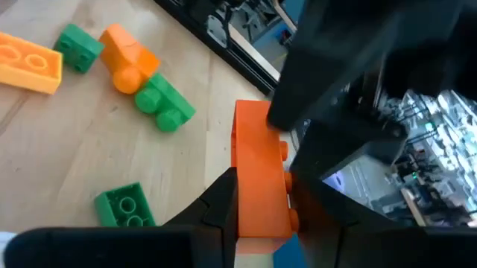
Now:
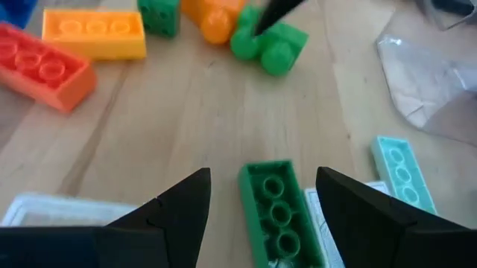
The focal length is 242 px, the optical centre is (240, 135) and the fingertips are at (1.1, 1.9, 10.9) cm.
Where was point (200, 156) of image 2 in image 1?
[87, 191]
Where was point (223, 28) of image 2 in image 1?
[133, 84]
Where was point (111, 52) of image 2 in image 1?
[18, 80]
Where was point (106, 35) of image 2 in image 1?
[18, 65]
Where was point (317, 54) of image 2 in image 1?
[198, 122]
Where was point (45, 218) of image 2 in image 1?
out of view
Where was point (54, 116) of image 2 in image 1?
out of view
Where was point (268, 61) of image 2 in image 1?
[162, 121]
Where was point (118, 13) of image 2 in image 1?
[37, 46]
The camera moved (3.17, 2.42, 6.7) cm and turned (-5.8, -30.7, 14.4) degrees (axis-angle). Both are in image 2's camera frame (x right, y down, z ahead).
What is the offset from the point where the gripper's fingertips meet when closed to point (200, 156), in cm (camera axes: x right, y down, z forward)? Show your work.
Same point in image 1: (87, 191)
Lens distortion: small
Without the rotation = (87, 191) rotated by (5.8, 30.7, -14.4) degrees = (246, 175)
Shift in x = 246 - 200 = 46 px
Pixels from centre = 246 - 240 = 6 px
Depth = (focal length * move right - pixels from centre * move ahead) / shift = (242 * 3.17 - 6 * 6.7) / 46 = (767.14 - 40.2) / 46 = 726.94 / 46 = 15.8 cm
Right of the camera = (x - centre x) * depth / focal length = (200 - 240) * 15.8 / 242 = -2.6 cm
Down from the camera = (y - centre y) * depth / focal length = (156 - 135) * 15.8 / 242 = 1.4 cm
From the fingertips = (right, down, depth) - fingertips = (-2.6, 1.4, 15.8) - (1.1, 1.9, 10.9) = (-3.7, -0.5, 4.9) cm
Between the fingers? no
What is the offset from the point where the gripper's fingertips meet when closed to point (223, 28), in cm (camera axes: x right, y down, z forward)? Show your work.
Same point in image 1: (133, 84)
Lens distortion: small
Without the rotation = (133, 84) rotated by (5.8, 30.7, -14.4) degrees = (256, 74)
Shift in y = 74 - 28 = 46 px
Pixels from centre = 74 - 135 = -61 px
Depth = (focal length * move down - pixels from centre * move ahead) / shift = (242 * 2.42 - (-61) * 6.7) / 46 = (585.64 - (-408.7)) / 46 = 994.34 / 46 = 21.6 cm
Right of the camera = (x - centre x) * depth / focal length = (223 - 240) * 21.6 / 242 = -1.5 cm
Down from the camera = (y - centre y) * depth / focal length = (28 - 135) * 21.6 / 242 = -9.6 cm
From the fingertips = (right, down, depth) - fingertips = (-1.5, -9.6, 21.6) - (1.1, 1.9, 10.9) = (-2.6, -11.5, 10.7) cm
Between the fingers? no
